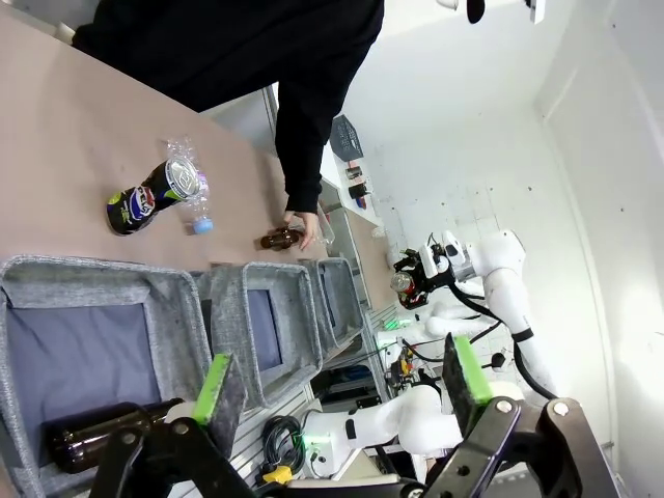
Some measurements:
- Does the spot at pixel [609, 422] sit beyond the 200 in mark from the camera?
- no
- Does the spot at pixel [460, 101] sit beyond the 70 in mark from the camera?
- yes
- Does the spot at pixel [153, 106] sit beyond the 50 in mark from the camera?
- no
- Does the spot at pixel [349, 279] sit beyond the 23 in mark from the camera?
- yes
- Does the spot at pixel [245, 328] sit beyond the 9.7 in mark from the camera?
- yes
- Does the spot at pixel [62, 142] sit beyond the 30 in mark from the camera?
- no
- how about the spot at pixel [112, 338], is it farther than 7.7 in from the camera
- yes
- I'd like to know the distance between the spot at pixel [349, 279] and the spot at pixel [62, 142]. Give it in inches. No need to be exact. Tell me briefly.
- 34 in or so.
